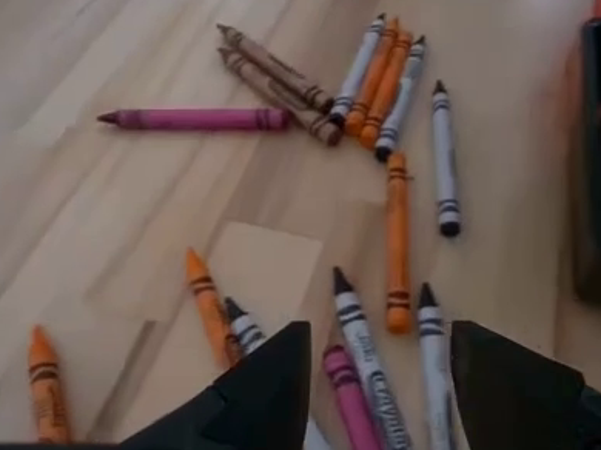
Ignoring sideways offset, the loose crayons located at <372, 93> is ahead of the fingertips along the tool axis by 159 millimetres.
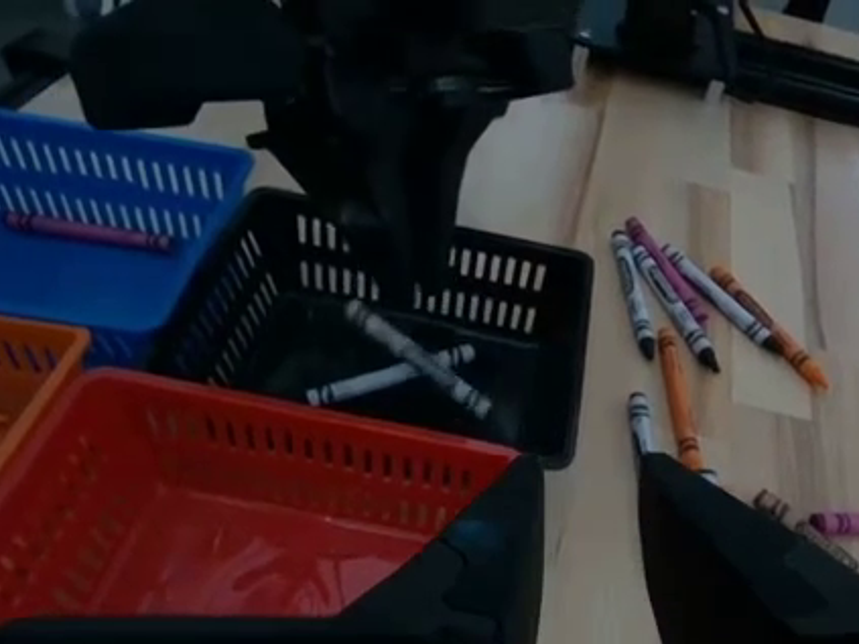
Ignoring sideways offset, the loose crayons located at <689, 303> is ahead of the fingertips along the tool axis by 252 millimetres.
